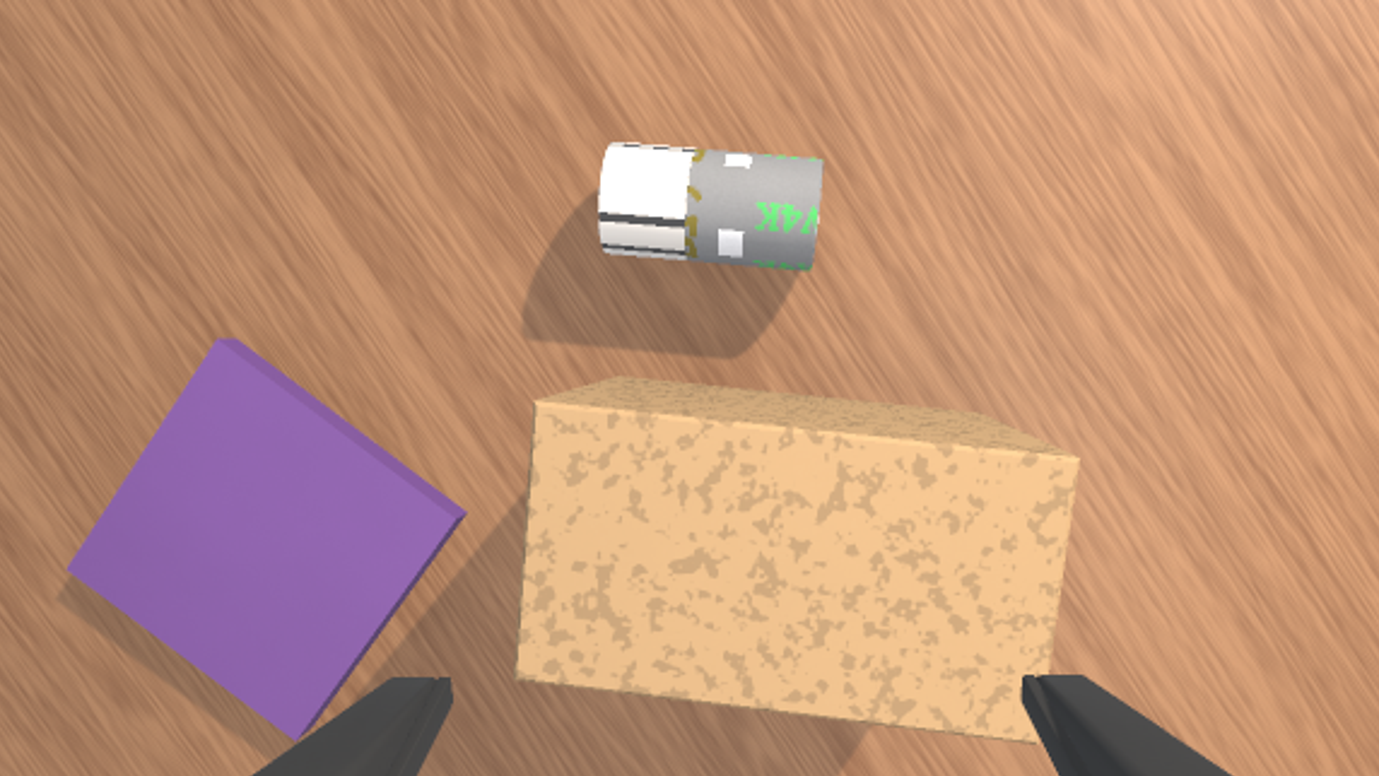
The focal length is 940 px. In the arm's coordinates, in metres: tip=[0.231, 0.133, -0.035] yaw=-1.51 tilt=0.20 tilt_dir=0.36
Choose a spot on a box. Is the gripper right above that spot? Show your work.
Box: pixel (791, 555)
Where the gripper would land: (746, 608)
Gap right in the image ≈ 0.008 m
Gap up in the image ≈ 0.010 m
Image right, in the arm's axes = (cos(yaw), sin(yaw)) = (cos(-1.51), sin(-1.51)) = (0.061, -0.998)
Image up, in the arm's axes = (-sin(yaw), cos(yaw)) = (0.998, 0.061)
Move = gap right × image right + gap up × image up = 0.008 × (0.061, -0.998) + 0.010 × (0.998, 0.061) = (0.010, -0.007) m
Target = tip + move = (0.231, 0.133) + (0.010, -0.007) = (0.241, 0.126) m
Distance to move = √(0.010² + (-0.007)²) = 0.012 m
Lined up (within 0.02 m)? 0.012 < 0.02, so yes
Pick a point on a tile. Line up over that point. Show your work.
Tile: pixel (263, 538)
Where the gripper would land: (746, 608)
Gap right in the image ≈ -0.130 m
Gap up in the image ≈ -0.006 m (measured in the arm's xy plane; from this camera angle, the point appears above the landing spot)
Image right, in the arm's axes = (cos(yaw), sin(yaw)) = (cos(-1.51), sin(-1.51)) = (0.061, -0.998)
Image up, in the arm's axes = (-sin(yaw), cos(yaw)) = (0.998, 0.061)
Move = gap right × image right + gap up × image up = -0.130 × (0.061, -0.998) + (-0.006) × (0.998, 0.061) = (-0.014, 0.129) m
Target = tip + move = (0.231, 0.133) + (-0.014, 0.129) = (0.217, 0.262) m
Distance to move = √((-0.014)² + 0.129²) = 0.130 m
Lined up already (within 0.02 m)? 0.130 ≥ 0.02, so no
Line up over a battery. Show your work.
Battery: pixel (709, 206)
Where the gripper would land: (746, 608)
Gap right in the image ≈ -0.010 m
Gap up in the image ≈ 0.076 m
Image right, in the arm's axes = (cos(yaw), sin(yaw)) = (cos(-1.51), sin(-1.51)) = (0.061, -0.998)
Image up, in the arm's axes = (-sin(yaw), cos(yaw)) = (0.998, 0.061)
Move = gap right × image right + gap up × image up = -0.010 × (0.061, -0.998) + 0.076 × (0.998, 0.061) = (0.075, 0.015) m
Target = tip + move = (0.231, 0.133) + (0.075, 0.015) = (0.306, 0.148) m
Distance to move = √(0.075² + 0.015²) = 0.076 m
Lined up already (within 0.02 m)? 0.076 ≥ 0.02, so no
